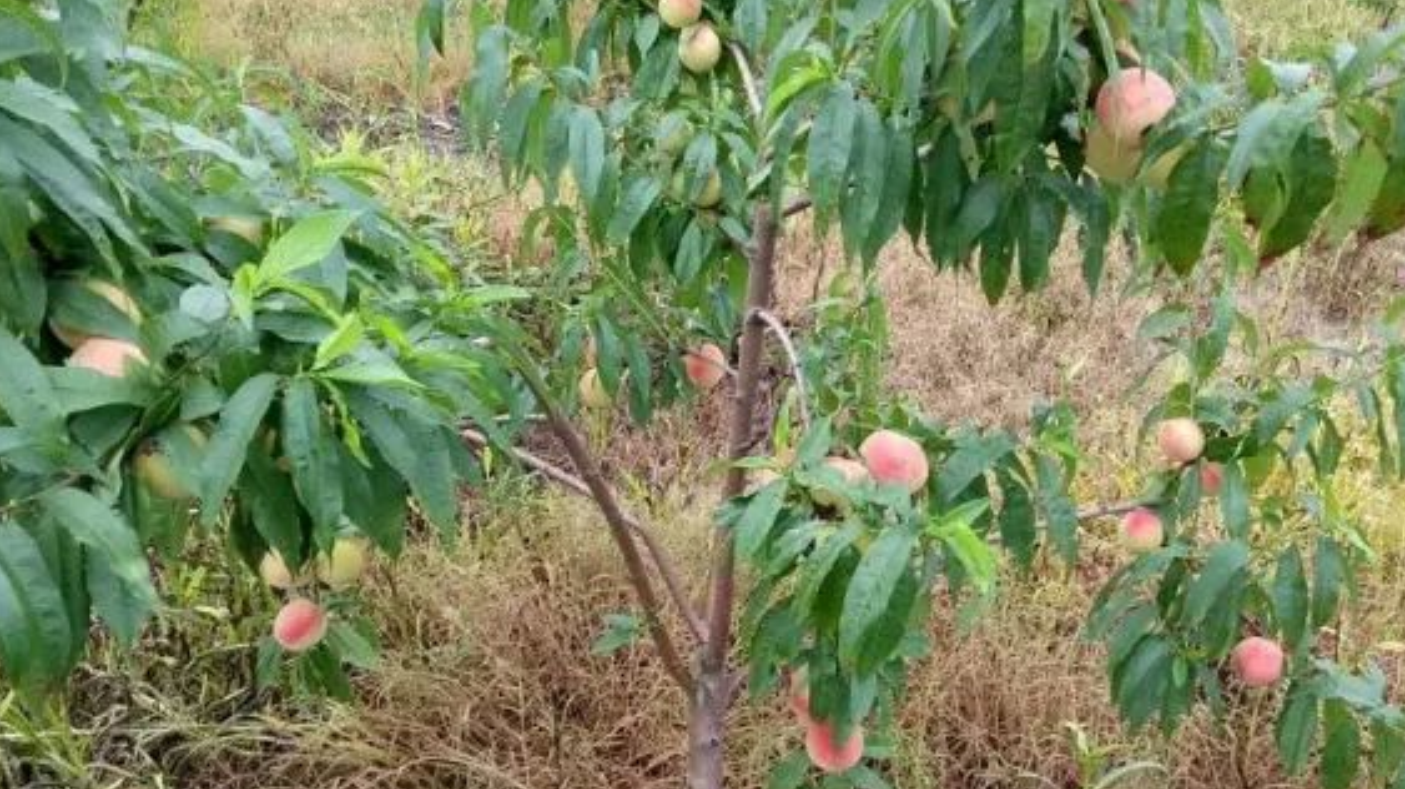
Would the tree branch located at <610, 520> make it through a 0.0088 m-wide passage?
[1] No
[2] Yes
[1] No
How far away does the thin twig located at <789, 355> sit from the point where this was shot?
[1] 0.9 m
[2] 1.7 m
[2] 1.7 m
Quick one: depth of the tree branch located at <610, 520>?
[1] 1.9 m
[2] 3.1 m
[1] 1.9 m
how far away is the tree trunk from the camera in this shot
[1] 1.3 m
[2] 2.0 m
[3] 3.1 m
[4] 4.9 m
[2] 2.0 m
